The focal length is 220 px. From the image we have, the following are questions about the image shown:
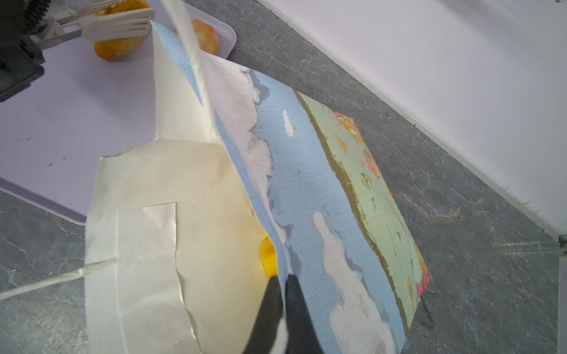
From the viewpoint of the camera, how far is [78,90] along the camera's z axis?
12.07 inches

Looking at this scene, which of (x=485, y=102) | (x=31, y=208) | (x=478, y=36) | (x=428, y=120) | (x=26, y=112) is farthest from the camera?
(x=428, y=120)

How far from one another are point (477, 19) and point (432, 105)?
0.148 metres

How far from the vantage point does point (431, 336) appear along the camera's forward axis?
328 mm

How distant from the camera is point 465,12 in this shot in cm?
32.8

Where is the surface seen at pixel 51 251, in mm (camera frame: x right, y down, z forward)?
(-263, 78, 250)

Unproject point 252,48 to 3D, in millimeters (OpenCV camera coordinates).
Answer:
(-61, -237, 416)

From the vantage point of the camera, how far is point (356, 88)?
0.448 metres

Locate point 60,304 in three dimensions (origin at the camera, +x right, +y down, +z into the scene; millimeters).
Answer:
(-239, 128, 240)

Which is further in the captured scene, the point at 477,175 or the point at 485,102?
the point at 477,175

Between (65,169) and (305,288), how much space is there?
1.129 feet

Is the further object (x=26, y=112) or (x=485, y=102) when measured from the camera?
(x=485, y=102)

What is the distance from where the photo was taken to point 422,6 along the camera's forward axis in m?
0.348

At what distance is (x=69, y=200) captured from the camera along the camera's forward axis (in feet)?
0.870

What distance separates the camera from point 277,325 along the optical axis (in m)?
0.068

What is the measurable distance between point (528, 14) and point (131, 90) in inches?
22.93

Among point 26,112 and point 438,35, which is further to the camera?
point 438,35

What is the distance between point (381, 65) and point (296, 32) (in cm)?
19.2

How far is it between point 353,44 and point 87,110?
0.481 metres

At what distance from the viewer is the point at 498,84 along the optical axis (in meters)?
0.364

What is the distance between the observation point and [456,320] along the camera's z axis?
13.59 inches

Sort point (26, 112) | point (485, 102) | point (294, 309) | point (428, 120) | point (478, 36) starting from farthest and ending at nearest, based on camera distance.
point (428, 120) > point (485, 102) > point (478, 36) > point (26, 112) > point (294, 309)

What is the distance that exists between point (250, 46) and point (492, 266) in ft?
1.890
